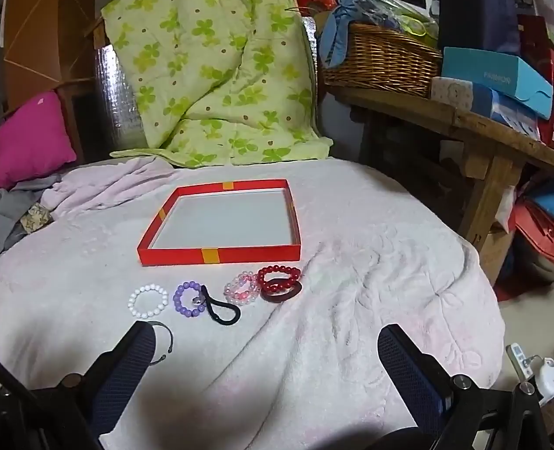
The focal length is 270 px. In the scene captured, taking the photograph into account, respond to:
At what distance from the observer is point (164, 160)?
83.0 centimetres

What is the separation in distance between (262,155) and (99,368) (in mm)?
858

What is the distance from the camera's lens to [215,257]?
1.298 feet

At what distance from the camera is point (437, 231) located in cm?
48.4

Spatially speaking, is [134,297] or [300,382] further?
[134,297]

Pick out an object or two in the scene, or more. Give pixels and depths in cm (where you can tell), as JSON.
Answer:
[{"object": "wooden bench", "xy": [491, 130]}, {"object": "shallow red tray", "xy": [216, 255], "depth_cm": 39.4}, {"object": "wicker basket", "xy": [382, 60], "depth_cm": 65.5}, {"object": "pink bead bracelet", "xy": [242, 287]}, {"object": "silver bangle", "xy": [163, 341]}, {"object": "purple bead bracelet", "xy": [188, 298]}]

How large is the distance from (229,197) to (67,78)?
0.963 m

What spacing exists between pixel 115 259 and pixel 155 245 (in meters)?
0.087

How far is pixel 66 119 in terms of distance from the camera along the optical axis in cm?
77.4

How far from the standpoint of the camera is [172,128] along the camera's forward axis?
0.998 meters

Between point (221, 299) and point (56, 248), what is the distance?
45.8cm

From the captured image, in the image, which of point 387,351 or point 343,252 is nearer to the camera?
point 387,351

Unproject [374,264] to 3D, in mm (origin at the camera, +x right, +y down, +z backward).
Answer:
(154, 60, -400)

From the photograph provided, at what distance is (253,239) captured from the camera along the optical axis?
0.456m

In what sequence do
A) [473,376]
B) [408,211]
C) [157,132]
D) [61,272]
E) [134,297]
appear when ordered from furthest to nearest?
[157,132] → [408,211] → [61,272] → [134,297] → [473,376]

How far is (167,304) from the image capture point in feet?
1.098

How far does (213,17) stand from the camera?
2.712 feet

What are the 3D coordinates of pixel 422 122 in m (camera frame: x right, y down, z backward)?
(0.340, -0.243, -0.527)
